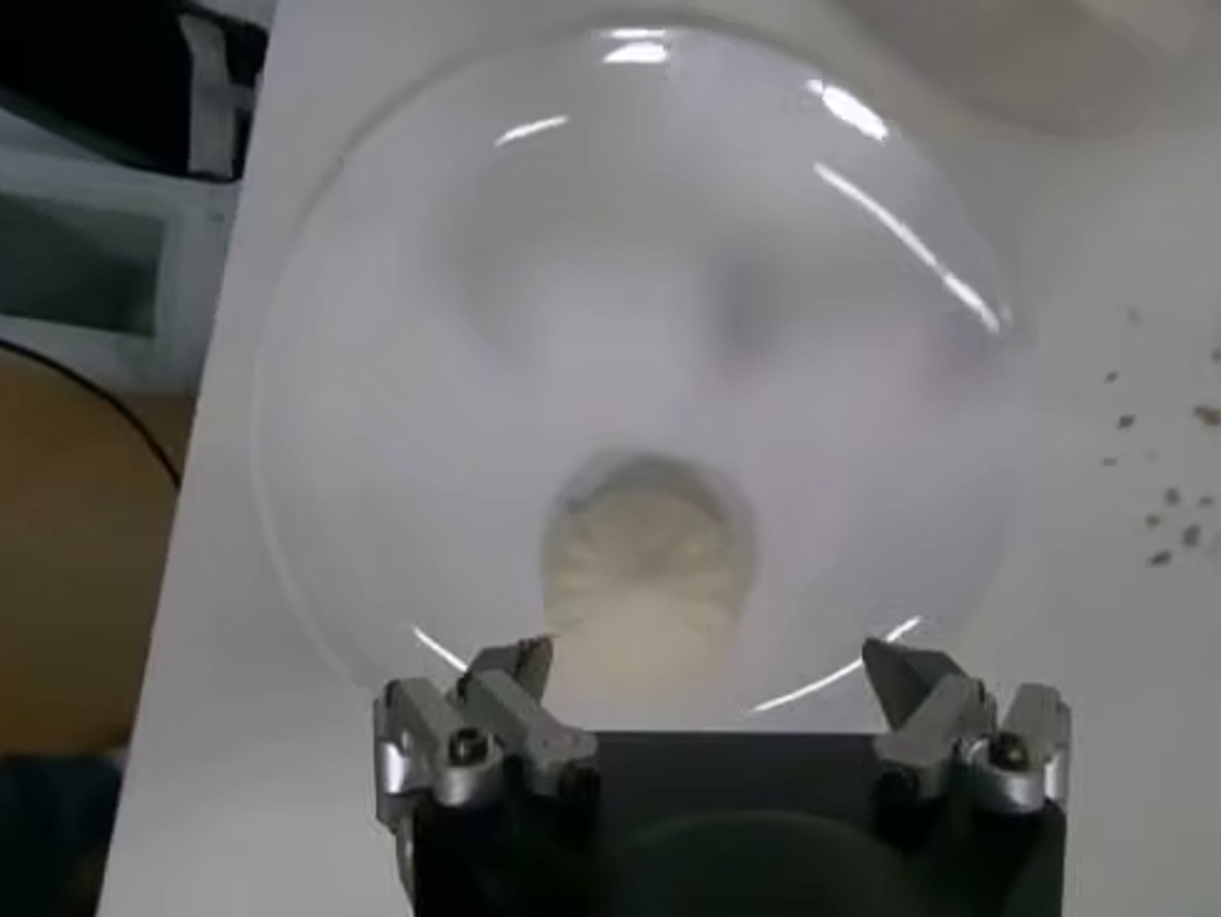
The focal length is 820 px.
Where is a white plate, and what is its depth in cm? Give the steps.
Position in the image: (639, 255)
Edge pixels: (257, 377), (1005, 377)
Span in pixels = 1005 - 257 = 748 px
Actual span ~ 30.8 cm
Distance from the camera = focal length * actual span / span in pixels = 820 * 30.8 / 748 = 33.8 cm
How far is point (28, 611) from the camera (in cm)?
104.2
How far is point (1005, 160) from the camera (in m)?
0.377
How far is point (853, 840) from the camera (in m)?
0.136
